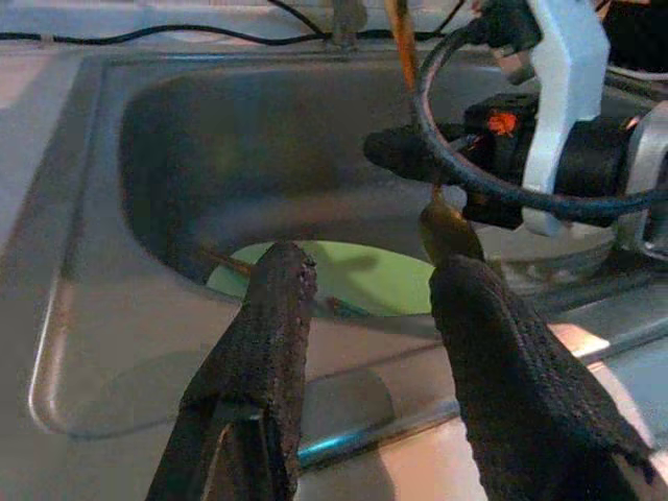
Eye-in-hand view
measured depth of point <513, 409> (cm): 6.7
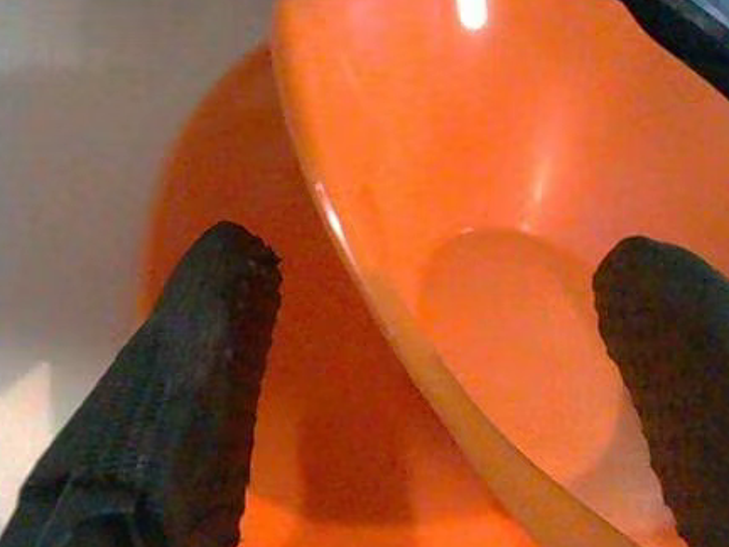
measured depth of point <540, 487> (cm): 8.3
